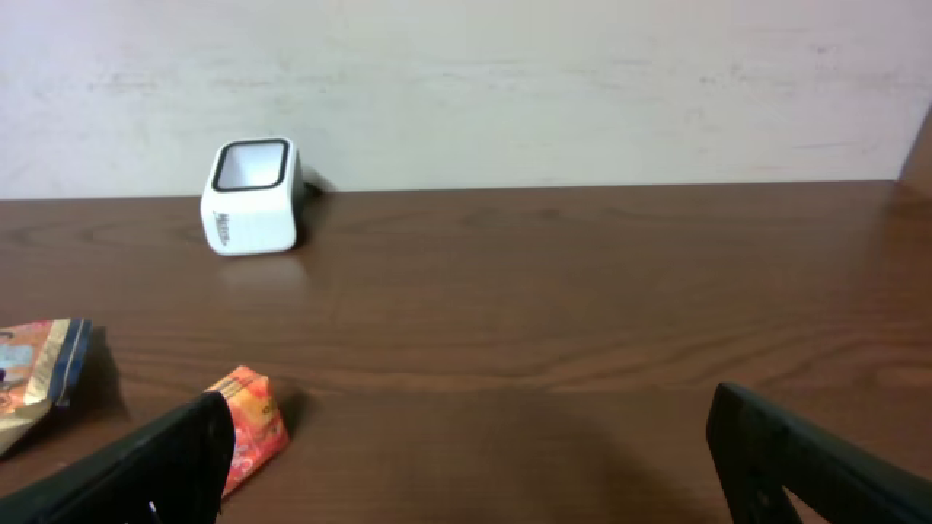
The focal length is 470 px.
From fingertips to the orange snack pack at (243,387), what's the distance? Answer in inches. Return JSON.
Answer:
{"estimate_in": 7.6}
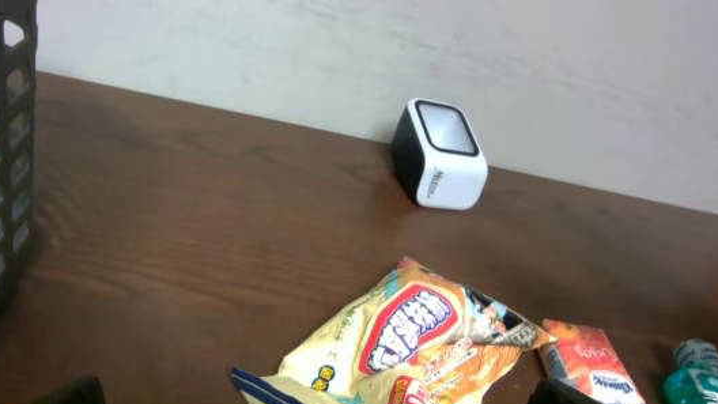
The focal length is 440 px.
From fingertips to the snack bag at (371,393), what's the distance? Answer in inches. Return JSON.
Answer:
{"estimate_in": 6.7}
